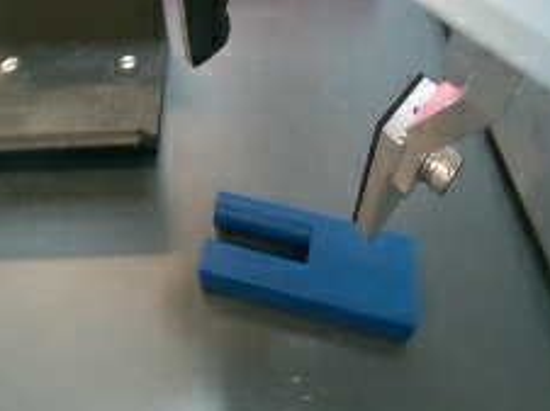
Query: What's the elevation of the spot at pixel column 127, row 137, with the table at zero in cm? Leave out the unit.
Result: 4
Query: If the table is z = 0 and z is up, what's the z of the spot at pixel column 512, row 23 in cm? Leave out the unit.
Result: 14
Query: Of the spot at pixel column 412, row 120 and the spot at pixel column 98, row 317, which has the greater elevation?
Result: spot at pixel column 412, row 120
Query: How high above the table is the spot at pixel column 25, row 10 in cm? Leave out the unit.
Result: 3
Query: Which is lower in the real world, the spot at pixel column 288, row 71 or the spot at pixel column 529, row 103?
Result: spot at pixel column 288, row 71
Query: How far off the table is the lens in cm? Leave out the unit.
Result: 17
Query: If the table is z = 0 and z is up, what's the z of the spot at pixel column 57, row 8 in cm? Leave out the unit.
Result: 3
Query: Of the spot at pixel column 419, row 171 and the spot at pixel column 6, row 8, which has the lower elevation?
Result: spot at pixel column 6, row 8
